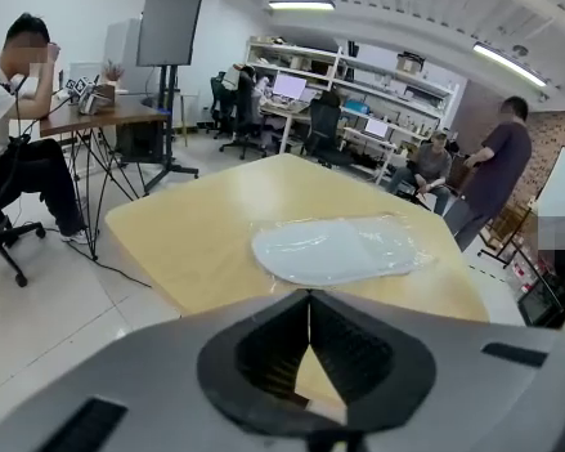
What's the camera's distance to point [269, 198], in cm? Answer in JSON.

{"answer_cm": 38.8}

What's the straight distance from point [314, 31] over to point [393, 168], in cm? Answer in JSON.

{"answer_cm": 311.2}

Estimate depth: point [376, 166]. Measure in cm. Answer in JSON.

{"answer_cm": 295.6}

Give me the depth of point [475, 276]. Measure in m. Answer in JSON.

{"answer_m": 1.462}

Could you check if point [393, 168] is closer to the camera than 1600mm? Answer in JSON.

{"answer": false}

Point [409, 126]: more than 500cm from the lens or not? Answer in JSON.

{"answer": false}

